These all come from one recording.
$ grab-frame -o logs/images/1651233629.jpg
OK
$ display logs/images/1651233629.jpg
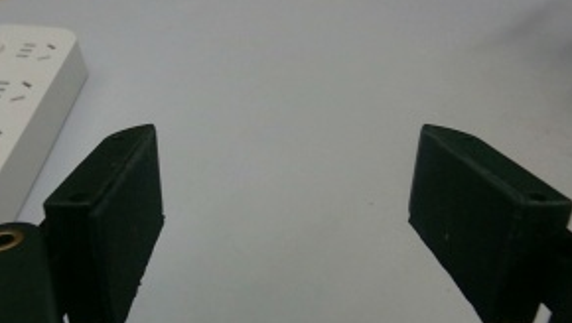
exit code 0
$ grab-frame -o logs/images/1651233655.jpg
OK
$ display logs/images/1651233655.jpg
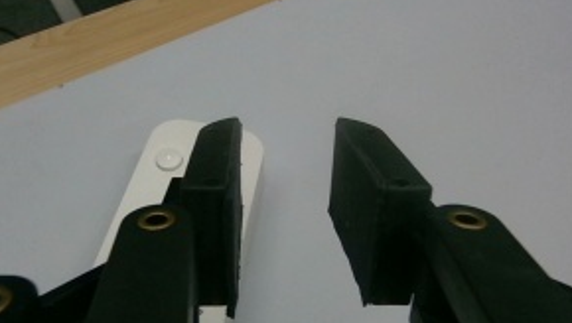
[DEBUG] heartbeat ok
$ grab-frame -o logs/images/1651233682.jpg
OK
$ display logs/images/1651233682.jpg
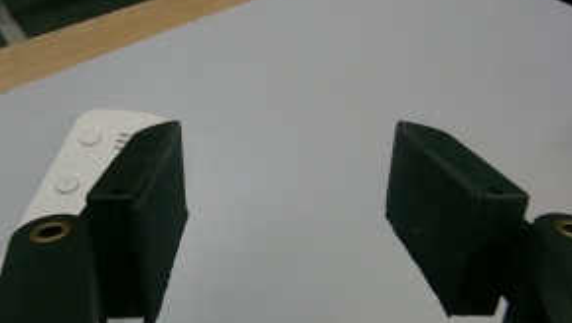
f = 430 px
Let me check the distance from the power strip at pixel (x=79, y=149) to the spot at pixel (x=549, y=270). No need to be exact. Somewhere around 11 inches.
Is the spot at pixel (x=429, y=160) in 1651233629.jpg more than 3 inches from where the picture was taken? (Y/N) Y
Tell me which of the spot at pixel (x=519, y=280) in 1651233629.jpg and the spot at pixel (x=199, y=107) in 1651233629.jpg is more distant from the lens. Looks like the spot at pixel (x=199, y=107) in 1651233629.jpg.
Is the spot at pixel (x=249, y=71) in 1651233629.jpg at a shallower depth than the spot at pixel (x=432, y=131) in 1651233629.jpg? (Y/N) N
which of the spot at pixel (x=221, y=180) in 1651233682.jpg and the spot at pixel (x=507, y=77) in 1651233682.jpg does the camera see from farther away The farther one is the spot at pixel (x=507, y=77) in 1651233682.jpg.
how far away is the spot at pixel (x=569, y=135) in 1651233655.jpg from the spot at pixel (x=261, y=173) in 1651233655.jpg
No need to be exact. The distance is about 9 inches.
